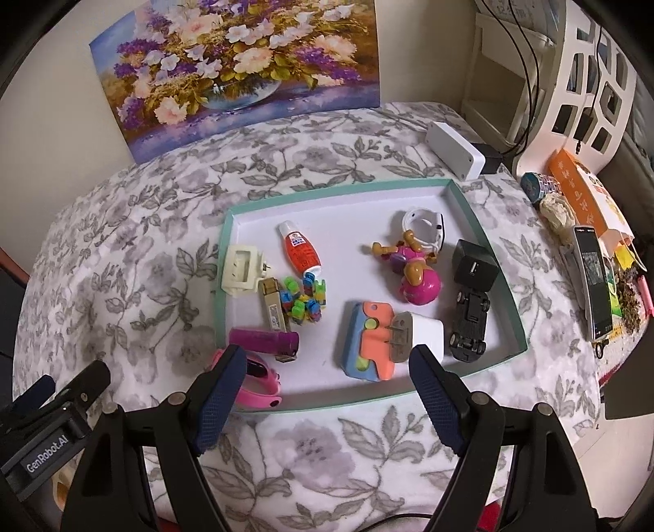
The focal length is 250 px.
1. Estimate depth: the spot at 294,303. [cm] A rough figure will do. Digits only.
22
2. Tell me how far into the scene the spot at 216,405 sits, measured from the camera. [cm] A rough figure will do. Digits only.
8
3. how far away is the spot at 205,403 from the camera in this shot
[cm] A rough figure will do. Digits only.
7
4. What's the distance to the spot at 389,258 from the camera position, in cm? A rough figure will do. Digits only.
25
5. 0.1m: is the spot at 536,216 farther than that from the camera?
Yes.
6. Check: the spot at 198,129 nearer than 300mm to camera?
No.
